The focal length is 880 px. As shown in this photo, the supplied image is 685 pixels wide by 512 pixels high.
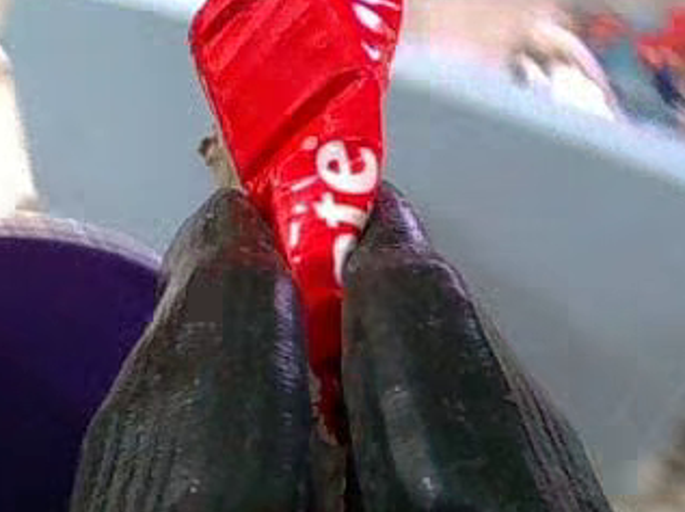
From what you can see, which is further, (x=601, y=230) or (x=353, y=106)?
(x=601, y=230)

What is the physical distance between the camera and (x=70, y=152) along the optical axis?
1.532 feet

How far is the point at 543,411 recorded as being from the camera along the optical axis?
2.74 inches

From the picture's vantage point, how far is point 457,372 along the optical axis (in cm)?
6.6

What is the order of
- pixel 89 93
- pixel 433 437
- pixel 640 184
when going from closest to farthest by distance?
pixel 433 437, pixel 640 184, pixel 89 93

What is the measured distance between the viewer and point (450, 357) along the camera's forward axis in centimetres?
6.6

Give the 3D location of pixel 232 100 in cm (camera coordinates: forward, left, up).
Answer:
(9.8, 1.2, 1.8)

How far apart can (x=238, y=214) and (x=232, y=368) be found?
0.023m

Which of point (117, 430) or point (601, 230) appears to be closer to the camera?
point (117, 430)

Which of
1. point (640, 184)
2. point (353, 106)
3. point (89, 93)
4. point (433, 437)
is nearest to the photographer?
point (433, 437)

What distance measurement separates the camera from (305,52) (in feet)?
0.302

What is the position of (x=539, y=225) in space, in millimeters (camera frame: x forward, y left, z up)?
(348, -74, 12)

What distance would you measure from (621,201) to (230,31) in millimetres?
252

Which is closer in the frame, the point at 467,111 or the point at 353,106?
the point at 353,106

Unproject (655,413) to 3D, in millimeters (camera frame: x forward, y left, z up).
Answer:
(364, -119, -60)

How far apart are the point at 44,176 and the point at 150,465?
46.1 centimetres

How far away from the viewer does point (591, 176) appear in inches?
12.90

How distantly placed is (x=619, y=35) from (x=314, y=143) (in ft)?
3.708

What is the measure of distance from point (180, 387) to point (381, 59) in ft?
0.148

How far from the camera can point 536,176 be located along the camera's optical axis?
1.105 ft

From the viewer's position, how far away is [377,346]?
0.068m

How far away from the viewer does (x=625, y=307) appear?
13.71 inches

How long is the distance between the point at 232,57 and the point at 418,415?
0.173 feet
